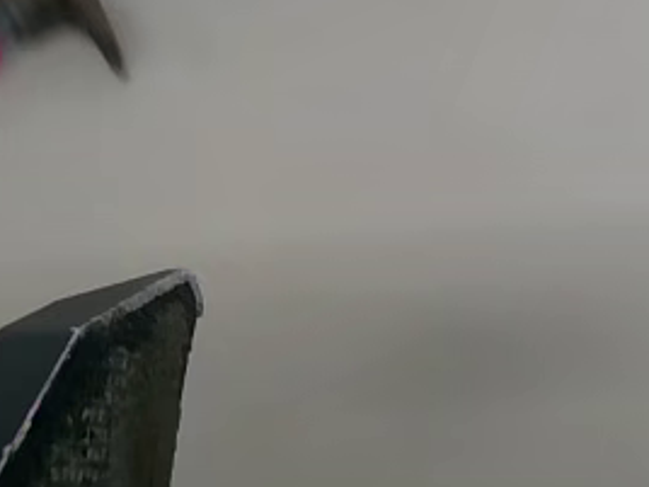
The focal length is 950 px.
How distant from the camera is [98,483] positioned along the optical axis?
7.4cm

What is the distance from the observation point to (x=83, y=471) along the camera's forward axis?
7.2 centimetres

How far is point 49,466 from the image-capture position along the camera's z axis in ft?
0.221

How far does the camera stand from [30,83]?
0.242 m

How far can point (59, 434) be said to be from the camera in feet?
0.225

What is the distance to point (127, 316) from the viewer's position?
0.271 feet

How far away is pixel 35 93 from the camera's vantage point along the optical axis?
239 millimetres
